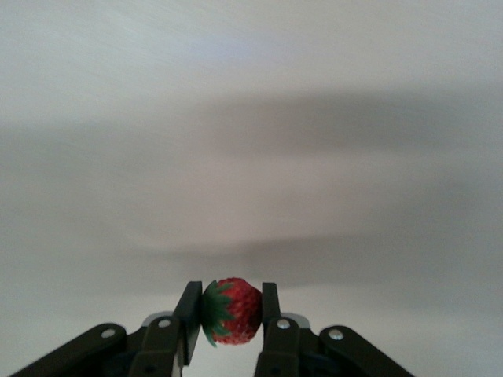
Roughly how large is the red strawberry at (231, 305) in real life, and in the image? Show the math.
True size ≈ 2.7 cm
Edge pixels: (231, 278), (231, 343)
Size in pixels = 343 - 278 = 65 px
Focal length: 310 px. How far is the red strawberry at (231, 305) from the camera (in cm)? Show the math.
Distance = focal length · true size / size in pixels = 310 · 2.7 / 65 = 12.9 cm
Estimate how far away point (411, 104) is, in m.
0.158
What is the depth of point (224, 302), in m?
0.130
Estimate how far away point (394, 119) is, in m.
0.161
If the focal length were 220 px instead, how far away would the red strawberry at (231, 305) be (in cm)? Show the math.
Distance = focal length · true size / size in pixels = 220 · 2.7 / 65 = 9.1 cm
